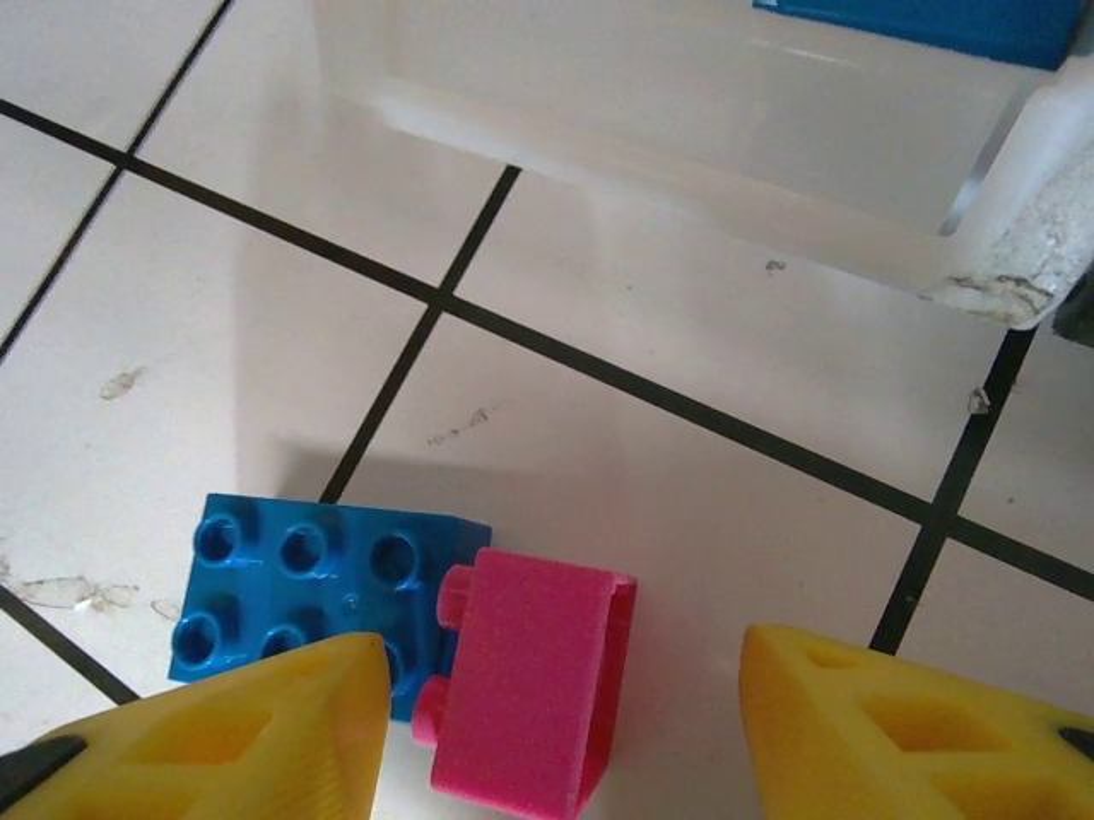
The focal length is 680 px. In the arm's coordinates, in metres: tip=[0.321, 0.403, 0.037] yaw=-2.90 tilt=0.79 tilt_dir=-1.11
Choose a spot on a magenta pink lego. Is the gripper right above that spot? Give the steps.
Magenta pink lego: at (518, 725)
Spot straight below the gripper: (561, 666)
Error right in the picture ~ -0.004 m
Error up in the picture ~ -0.006 m
Picture right, in the arm's axes = (cos(yaw), sin(yaw)) = (cos(-2.90), sin(-2.90)) = (-0.971, -0.239)
Picture up, in the arm's axes = (-sin(yaw), cos(yaw)) = (0.239, -0.971)
Move = error right * picture right + error up * picture up = -0.004 * (-0.971, -0.239) + (-0.006) * (0.239, -0.971) = (0.002, 0.007) m
Goal = tip + move = (0.321, 0.403) + (0.002, 0.007) = (0.323, 0.410) m
Length of the move = sqrt(0.002**2 + 0.007**2) = 0.007 m
Lined up (within 0.02 m)? 0.007 < 0.02, so yes
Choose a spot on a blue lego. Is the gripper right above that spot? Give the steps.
Blue lego: at (286, 573)
Spot straight below the gripper: (561, 666)
Error right in the picture ~ -0.044 m
Error up in the picture ~ 0.014 m
Picture right, in the arm's axes = (cos(yaw), sin(yaw)) = (cos(-2.90), sin(-2.90)) = (-0.971, -0.239)
Picture up, in the arm's axes = (-sin(yaw), cos(yaw)) = (0.239, -0.971)
Move = error right * picture right + error up * picture up = -0.044 * (-0.971, -0.239) + 0.014 * (0.239, -0.971) = (0.046, -0.003) m
Goal = tip + move = (0.321, 0.403) + (0.046, -0.003) = (0.367, 0.400) m
Length of the move = sqrt(0.046**2 + (-0.003)**2) = 0.046 m
Lined up (within 0.02 m)? 0.046 >= 0.02, so no
